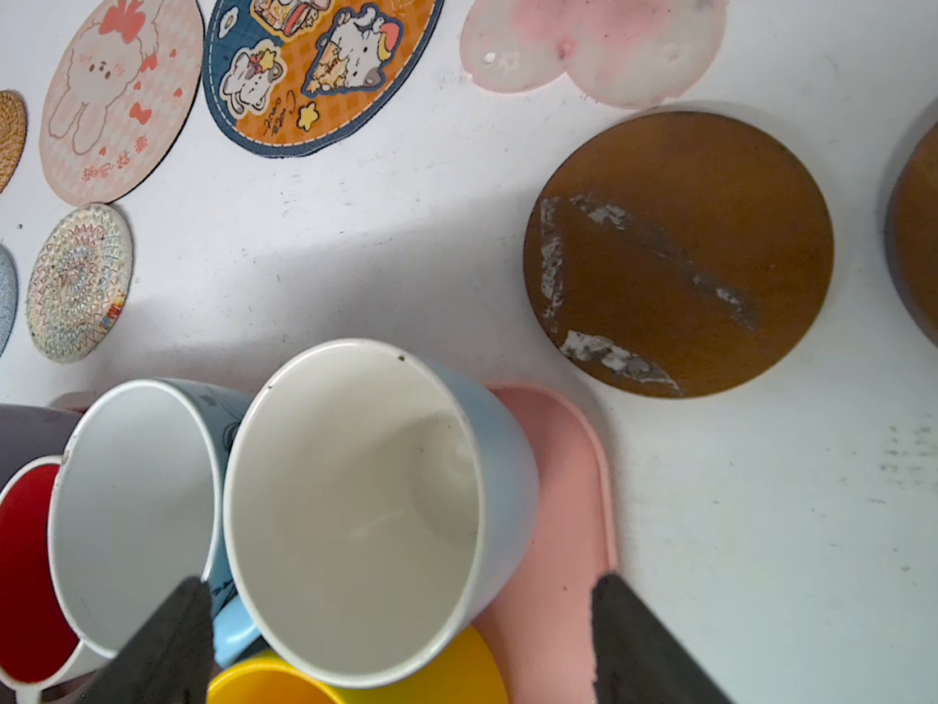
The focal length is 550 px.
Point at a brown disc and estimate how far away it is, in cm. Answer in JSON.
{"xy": [679, 244], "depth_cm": 21.7}
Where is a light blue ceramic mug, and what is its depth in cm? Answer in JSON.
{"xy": [138, 487], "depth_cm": 22.0}
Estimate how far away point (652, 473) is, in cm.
21.4
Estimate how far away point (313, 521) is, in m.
0.184
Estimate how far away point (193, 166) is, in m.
0.369
